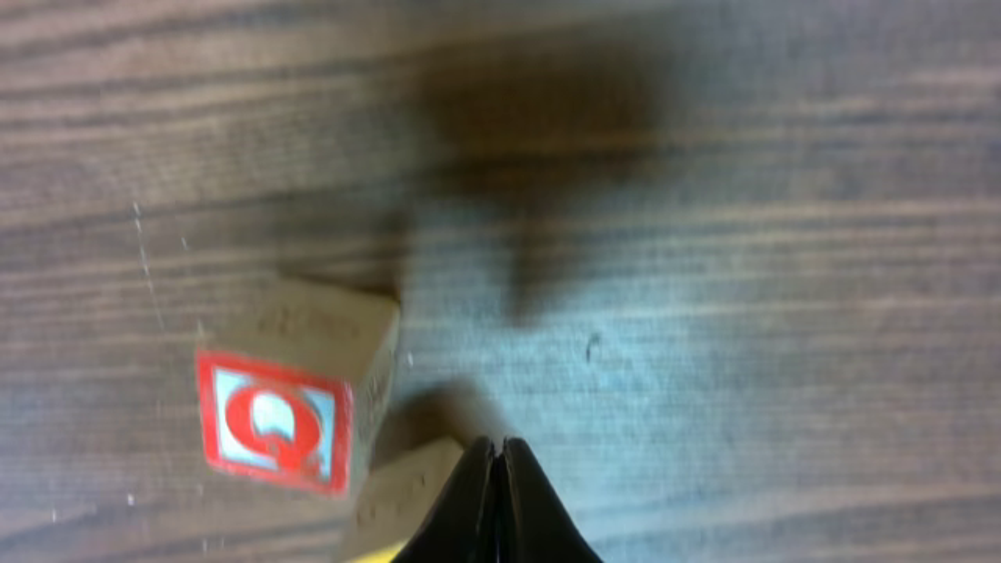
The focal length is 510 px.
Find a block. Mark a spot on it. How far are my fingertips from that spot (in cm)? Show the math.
Where the fingertips would meet: pixel (494, 465), depth ≈ 9.5 cm
Block: pixel (293, 368), depth ≈ 9.0 cm
Forward = object depth - fingertip depth = 9.0 - 9.5 = -0.5 cm
Right of the fingertips ≈ -3.6 cm
Down from the fingertips ≈ -1.9 cm
Total distance = sqrt(forward^2 + right^2 + down^2) = sqrt((-0.5)^2 + (-3.6)^2 + (-1.9)^2) = 4.1 cm
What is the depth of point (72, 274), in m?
0.123
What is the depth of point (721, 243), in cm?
10.1
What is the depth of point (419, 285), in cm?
11.3
